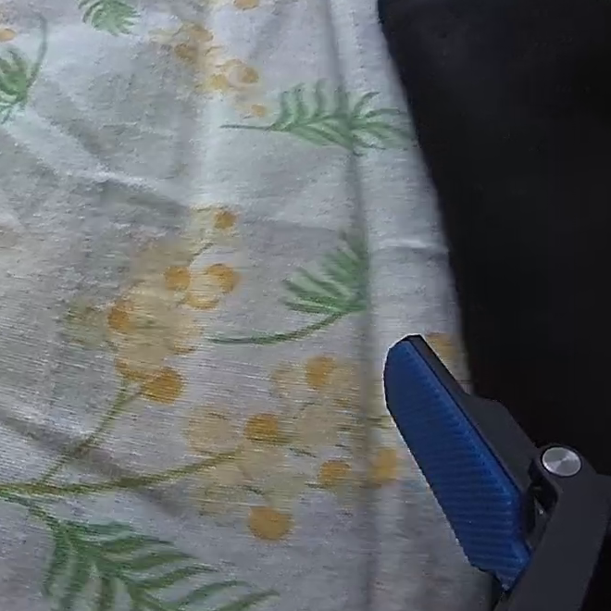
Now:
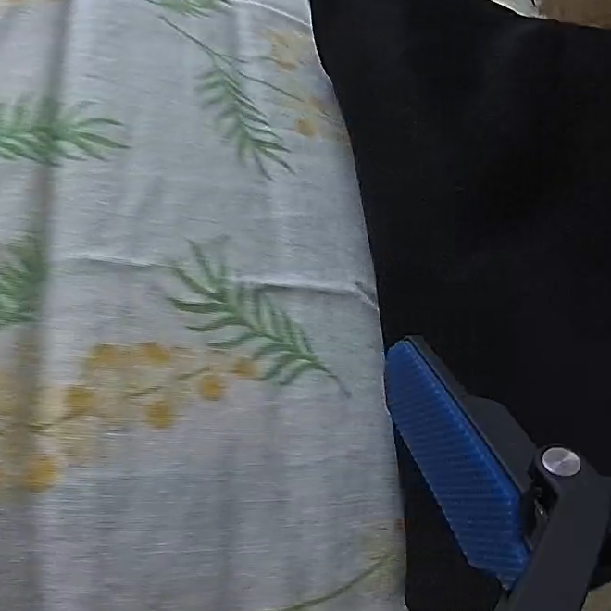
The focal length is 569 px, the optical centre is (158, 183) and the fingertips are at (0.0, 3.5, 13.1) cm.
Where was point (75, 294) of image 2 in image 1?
[399, 283]
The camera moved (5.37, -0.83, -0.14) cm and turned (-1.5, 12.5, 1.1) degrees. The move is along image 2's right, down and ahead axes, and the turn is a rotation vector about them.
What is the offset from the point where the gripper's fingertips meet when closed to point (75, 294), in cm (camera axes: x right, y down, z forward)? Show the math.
In image 1: (399, 283)
Lens distortion: too large to triangulate
Estimated depth ~ 14.7 cm
Right of the camera = (x - centre x) * depth / focal length = (75 - 158) * 14.7 / 569 = -2.1 cm
Down from the camera = (y - centre y) * depth / focal length = (294 - 183) * 14.7 / 569 = 2.9 cm
From the fingertips = (right, down, depth) - fingertips = (-2.1, 2.9, 14.7) - (0.0, 3.5, 13.1) = (-2.1, -0.6, 1.6) cm
Between the fingers? no
